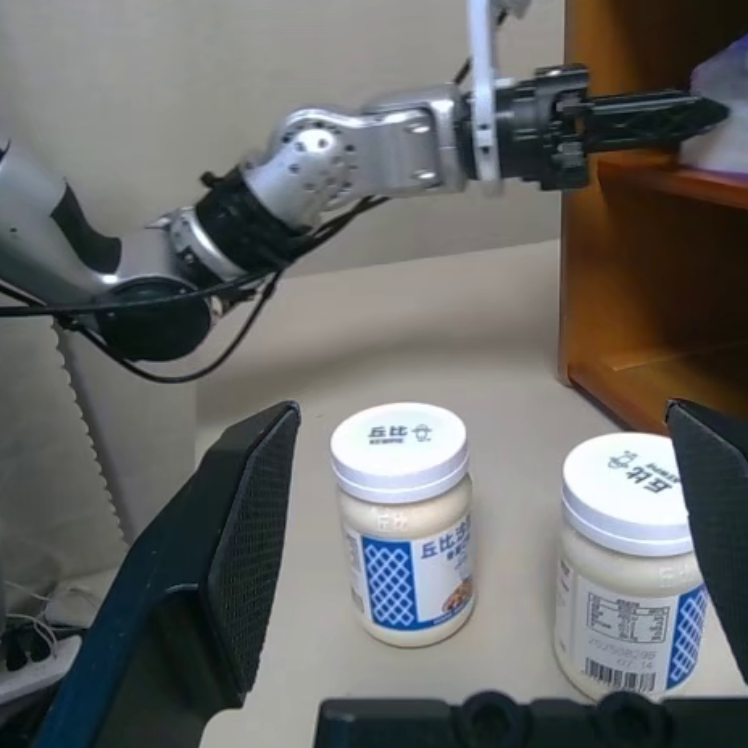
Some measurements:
1. Does the white bottle seen at x=398, y=452 fit in 3 inches of space side to side?
yes
2. Can you tell how far the white bottle seen at x=398, y=452 is from the camera in inches? Reply in plain English.
The depth is 9.4 inches.
3. What would a ruler say the white bottle seen at x=398, y=452 is, lengthwise in inches? Reply in plain English.
Approximately 3.9 inches.
